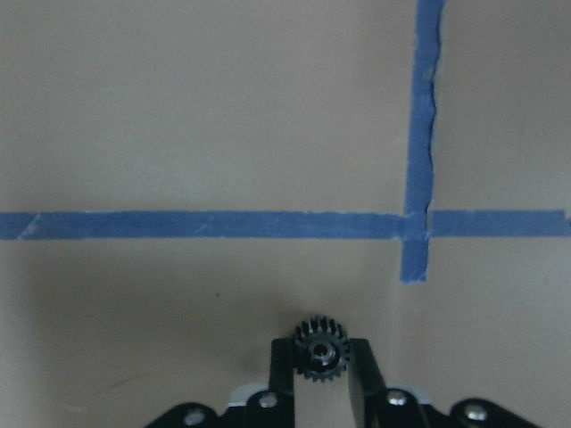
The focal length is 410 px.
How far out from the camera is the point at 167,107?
0.469 feet

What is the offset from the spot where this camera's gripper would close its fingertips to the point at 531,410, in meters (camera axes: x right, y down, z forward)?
(0.086, 0.022, 0.006)

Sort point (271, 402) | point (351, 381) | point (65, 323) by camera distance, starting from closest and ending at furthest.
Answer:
point (271, 402) → point (351, 381) → point (65, 323)

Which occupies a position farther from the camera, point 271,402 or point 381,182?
point 381,182

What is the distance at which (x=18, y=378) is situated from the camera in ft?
0.525

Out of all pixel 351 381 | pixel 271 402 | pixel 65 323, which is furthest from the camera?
pixel 65 323

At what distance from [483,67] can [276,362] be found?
122mm

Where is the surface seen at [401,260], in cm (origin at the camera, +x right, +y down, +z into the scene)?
(4.2, 1.7, 15.4)

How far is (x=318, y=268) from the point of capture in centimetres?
15.4

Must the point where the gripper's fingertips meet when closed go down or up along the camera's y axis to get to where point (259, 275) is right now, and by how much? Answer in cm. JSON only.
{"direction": "up", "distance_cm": 3.5}

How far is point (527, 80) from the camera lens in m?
0.143

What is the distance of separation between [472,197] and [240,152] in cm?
8.5

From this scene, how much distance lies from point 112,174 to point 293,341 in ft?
0.292

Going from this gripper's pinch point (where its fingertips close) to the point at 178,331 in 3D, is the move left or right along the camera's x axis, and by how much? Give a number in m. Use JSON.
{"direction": "left", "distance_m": 0.054}

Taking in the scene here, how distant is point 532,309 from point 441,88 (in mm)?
91

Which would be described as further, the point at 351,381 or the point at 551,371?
the point at 551,371

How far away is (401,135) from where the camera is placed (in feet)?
0.479

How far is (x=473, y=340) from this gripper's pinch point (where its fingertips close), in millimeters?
60

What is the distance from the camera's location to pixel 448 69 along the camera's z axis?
0.467 feet

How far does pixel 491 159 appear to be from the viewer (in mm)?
148

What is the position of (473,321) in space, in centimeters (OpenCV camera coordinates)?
(7.1, 4.1, 15.9)

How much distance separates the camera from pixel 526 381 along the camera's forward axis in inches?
6.47

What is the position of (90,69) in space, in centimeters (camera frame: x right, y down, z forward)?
(-6.7, -5.0, 14.0)

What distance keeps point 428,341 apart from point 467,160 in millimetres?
70

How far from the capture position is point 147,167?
0.146 metres

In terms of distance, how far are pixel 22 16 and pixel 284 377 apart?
145 mm
